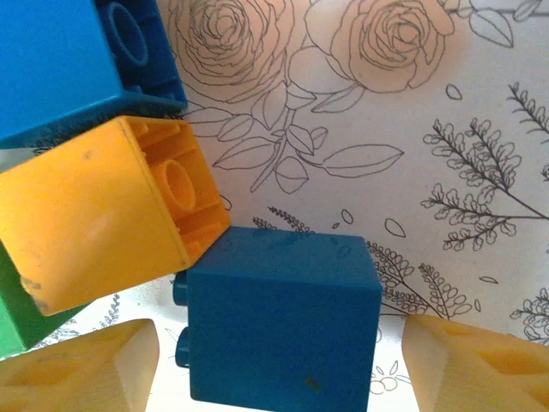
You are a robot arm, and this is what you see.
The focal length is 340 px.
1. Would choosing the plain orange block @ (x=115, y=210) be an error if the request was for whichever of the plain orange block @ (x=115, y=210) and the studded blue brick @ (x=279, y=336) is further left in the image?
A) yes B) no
B
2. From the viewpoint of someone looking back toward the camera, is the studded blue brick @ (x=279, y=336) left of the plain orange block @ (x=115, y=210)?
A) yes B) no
A
